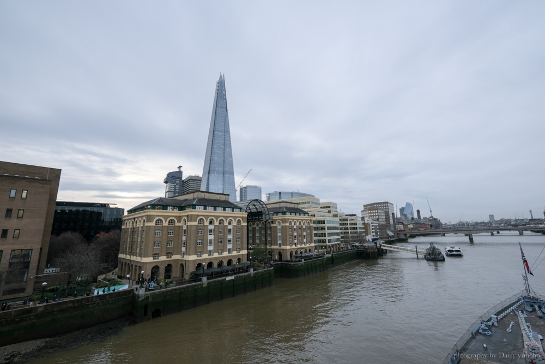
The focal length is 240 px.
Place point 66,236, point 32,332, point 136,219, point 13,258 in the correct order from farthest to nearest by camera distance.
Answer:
1. point 66,236
2. point 136,219
3. point 13,258
4. point 32,332

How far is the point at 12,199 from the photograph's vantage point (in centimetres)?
3803

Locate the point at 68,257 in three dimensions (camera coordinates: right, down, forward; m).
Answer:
(-39.13, 14.52, 46.16)

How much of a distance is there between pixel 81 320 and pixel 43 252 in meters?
24.7

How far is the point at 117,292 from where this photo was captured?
35531mm

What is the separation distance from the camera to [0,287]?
33.7 m

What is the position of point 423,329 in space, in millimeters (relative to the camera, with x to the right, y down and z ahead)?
(18355, 17925, 29219)

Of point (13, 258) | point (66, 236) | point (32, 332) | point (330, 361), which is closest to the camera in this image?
point (330, 361)

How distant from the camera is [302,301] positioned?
43344mm

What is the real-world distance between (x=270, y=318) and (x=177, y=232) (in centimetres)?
2757

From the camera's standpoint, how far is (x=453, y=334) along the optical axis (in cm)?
2764

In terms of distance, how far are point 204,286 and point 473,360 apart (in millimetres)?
37852

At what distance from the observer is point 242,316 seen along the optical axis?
36.4 m

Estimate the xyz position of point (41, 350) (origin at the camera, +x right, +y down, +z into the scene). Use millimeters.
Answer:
(-25495, 18558, 26531)

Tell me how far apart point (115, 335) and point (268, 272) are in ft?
106

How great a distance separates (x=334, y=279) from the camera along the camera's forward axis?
62625mm

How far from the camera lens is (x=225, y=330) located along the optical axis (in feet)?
102

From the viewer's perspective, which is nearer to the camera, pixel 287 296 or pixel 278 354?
pixel 278 354

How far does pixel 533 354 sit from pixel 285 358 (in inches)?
746

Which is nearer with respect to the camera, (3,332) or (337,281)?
(3,332)

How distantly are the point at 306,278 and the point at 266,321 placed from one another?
33.9 metres

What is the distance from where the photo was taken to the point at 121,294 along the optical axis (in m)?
35.9

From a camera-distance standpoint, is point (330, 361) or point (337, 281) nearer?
point (330, 361)
